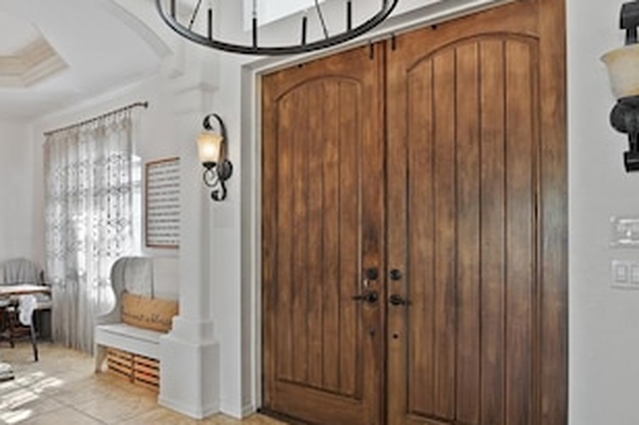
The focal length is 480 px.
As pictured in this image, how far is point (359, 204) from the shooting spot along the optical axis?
9.75 feet

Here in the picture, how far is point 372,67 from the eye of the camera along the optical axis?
2.98 meters

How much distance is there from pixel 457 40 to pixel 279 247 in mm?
1614

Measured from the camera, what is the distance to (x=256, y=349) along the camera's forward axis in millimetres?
3364

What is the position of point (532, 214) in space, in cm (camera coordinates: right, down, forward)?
(96, 2, 250)

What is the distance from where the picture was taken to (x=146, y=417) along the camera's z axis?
10.3 feet

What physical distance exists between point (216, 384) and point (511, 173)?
7.62 feet

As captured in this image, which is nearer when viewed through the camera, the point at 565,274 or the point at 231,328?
the point at 565,274

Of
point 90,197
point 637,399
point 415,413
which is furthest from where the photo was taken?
point 90,197

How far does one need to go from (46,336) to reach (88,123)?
270cm

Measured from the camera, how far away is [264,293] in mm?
3372

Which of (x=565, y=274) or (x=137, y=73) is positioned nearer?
(x=565, y=274)

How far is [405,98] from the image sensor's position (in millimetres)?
2862

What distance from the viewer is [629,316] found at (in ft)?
7.19

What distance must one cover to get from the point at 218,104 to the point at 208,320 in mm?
1572

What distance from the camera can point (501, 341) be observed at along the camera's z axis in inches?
100

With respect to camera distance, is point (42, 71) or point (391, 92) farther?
point (42, 71)

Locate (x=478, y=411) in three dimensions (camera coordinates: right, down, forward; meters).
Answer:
(0.77, 1.03, 2.58)

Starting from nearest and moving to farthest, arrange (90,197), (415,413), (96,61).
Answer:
(415,413) < (96,61) < (90,197)

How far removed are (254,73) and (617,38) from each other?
2039 mm

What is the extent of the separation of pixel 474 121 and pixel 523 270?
0.78 meters

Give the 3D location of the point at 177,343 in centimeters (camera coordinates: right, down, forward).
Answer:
(-106, 96, 334)

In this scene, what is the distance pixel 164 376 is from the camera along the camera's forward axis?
3368 millimetres
